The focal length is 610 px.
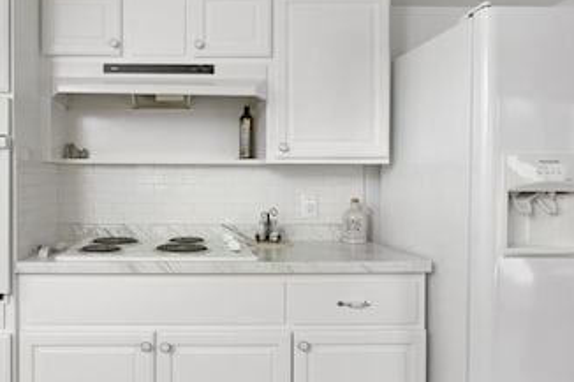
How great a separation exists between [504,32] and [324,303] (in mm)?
1182

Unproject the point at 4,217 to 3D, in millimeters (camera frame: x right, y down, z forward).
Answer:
(-1101, 104, 2240)

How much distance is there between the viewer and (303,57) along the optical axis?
9.46 ft

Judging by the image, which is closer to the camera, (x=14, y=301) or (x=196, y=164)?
(x=14, y=301)

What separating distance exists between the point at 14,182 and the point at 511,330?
189 centimetres

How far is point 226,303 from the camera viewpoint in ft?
8.01

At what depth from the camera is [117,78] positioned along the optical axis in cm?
264

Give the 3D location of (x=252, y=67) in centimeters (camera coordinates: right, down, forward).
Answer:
(-17, -57, 284)

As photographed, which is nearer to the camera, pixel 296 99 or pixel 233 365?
pixel 233 365

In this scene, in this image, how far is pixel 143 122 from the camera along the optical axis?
10.1ft

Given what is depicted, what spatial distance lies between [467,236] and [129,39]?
1.64 meters

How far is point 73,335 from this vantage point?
91.4 inches

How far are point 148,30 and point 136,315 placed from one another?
1.28 m

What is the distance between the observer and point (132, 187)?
309 cm

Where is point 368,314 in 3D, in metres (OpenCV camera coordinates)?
(0.31, 0.49, 2.55)

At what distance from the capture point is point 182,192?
10.3 feet

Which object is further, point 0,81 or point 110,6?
point 110,6

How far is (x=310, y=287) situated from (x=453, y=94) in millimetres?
916

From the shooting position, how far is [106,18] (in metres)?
2.68

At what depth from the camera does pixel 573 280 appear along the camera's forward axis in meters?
2.28

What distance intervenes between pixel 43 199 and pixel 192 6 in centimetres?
114
